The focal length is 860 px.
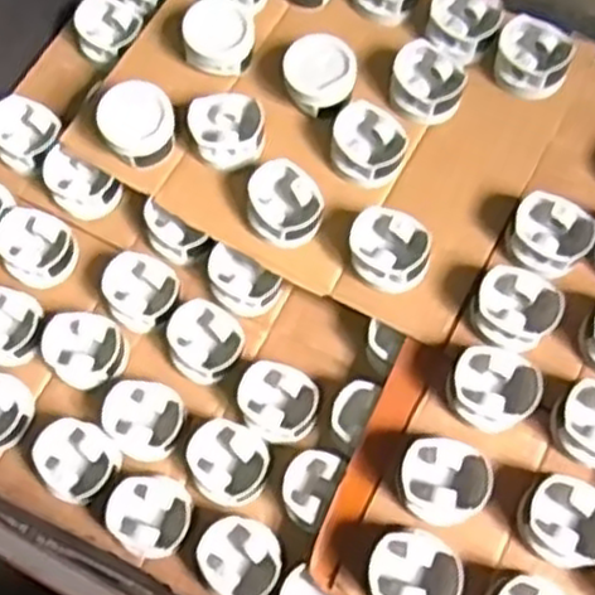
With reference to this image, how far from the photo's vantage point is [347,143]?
2.843ft

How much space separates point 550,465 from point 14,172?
2.068 feet

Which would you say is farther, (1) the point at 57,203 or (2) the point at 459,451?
(1) the point at 57,203

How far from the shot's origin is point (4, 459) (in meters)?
0.85

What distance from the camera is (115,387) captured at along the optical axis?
844 mm

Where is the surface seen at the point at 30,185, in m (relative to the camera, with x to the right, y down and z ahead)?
(-0.294, -0.123, 0.939)

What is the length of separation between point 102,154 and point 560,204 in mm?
469

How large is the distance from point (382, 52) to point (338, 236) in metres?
0.22

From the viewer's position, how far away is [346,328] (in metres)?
0.88

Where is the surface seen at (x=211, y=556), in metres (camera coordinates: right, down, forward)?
(-0.080, 0.238, 0.802)

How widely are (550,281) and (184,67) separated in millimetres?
446

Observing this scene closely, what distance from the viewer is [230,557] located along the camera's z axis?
2.630 ft

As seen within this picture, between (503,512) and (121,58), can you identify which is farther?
(121,58)

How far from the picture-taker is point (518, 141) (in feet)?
2.95

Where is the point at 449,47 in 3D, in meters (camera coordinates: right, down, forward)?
(0.163, -0.268, 0.917)

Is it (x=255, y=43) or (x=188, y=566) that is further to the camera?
(x=255, y=43)

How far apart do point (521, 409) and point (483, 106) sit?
0.33 m

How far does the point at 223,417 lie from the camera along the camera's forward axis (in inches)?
33.49

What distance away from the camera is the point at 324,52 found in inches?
34.83

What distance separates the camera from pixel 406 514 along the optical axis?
30.79 inches

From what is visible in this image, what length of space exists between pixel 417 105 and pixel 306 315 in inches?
9.75
